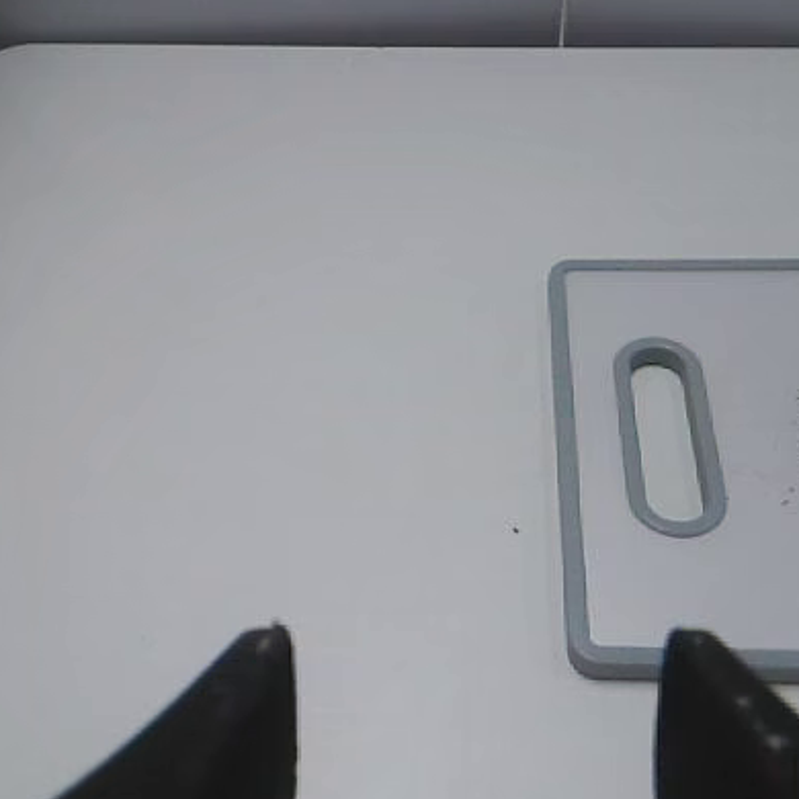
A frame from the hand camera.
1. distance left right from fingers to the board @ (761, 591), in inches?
Right by 4.4 inches
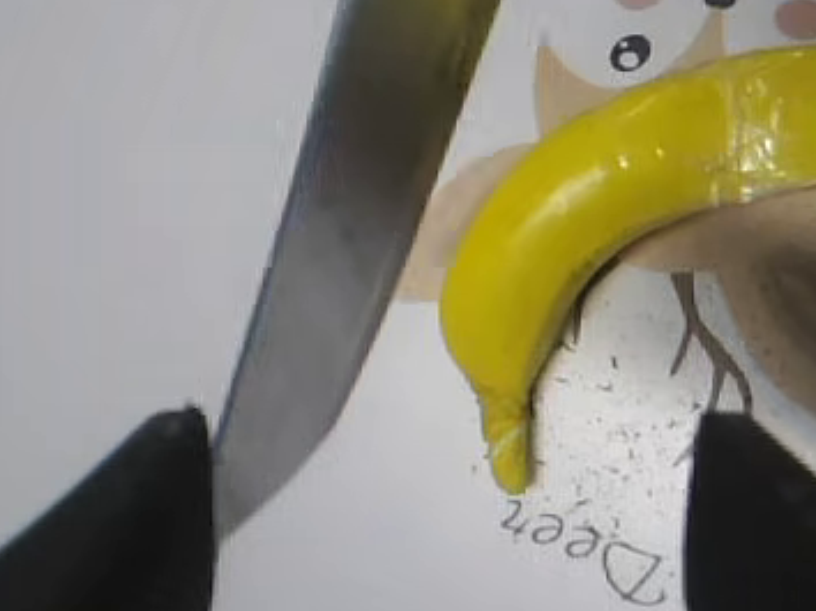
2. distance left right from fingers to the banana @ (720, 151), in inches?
Right by 2.6 inches
